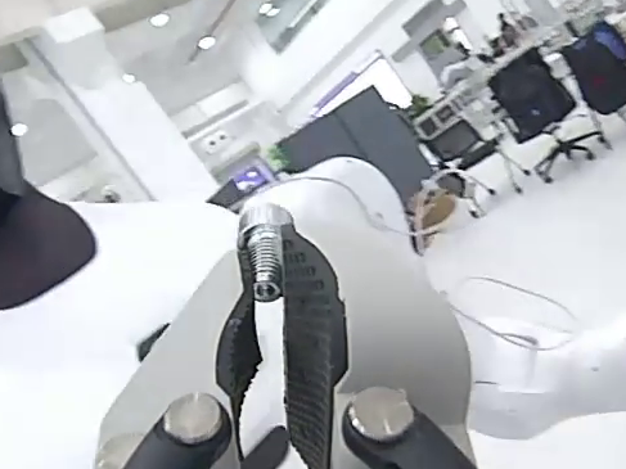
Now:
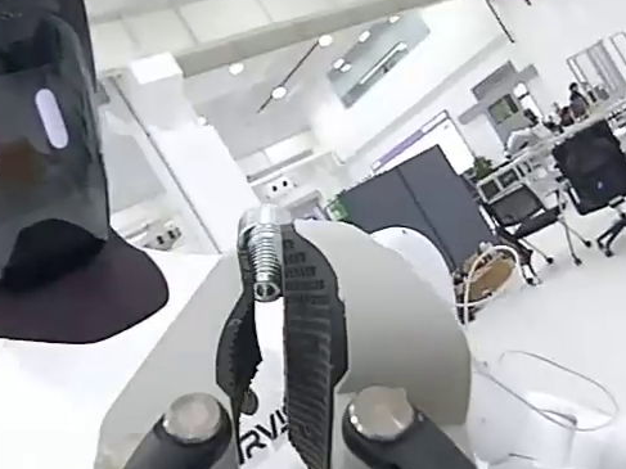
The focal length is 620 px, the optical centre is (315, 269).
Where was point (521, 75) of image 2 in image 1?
[450, 8]
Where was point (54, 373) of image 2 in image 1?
out of view
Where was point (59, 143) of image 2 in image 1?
out of view
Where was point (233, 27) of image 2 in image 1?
out of view
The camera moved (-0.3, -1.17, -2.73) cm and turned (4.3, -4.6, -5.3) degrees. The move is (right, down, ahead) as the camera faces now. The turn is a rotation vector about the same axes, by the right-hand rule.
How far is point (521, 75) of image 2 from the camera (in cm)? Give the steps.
Same point in image 1: (450, 8)
Lens distortion: small
Without the rotation = (450, 8) rotated by (-4.3, 4.6, 5.3) degrees = (520, 72)
Shift in y = 72 - 75 = -3 px, too small to triangulate
Depth by eye ≈ 682.7 cm
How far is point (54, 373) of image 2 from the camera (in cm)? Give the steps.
Same point in image 1: out of view, so can't triangulate
Depth by eye ≈ 35.3 cm
